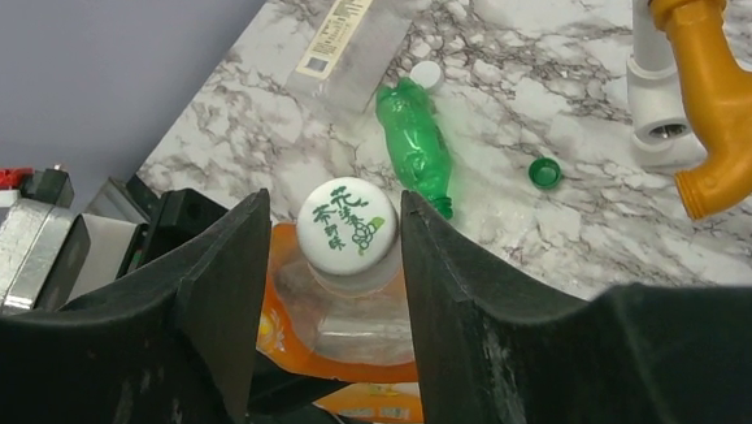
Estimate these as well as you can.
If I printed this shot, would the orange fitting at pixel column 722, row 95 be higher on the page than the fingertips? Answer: Yes
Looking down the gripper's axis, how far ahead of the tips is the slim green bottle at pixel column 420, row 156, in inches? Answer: Approx. 9.3 inches
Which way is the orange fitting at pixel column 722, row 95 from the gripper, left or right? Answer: Right
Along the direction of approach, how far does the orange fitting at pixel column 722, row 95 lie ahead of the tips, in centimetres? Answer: Approx. 5.3 centimetres
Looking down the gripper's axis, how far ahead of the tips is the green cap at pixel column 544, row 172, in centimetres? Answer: Approx. 21.3 centimetres
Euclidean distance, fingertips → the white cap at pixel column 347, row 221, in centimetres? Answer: Approx. 0.7 centimetres
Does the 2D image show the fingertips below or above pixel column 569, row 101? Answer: Below
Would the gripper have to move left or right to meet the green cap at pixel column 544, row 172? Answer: Right
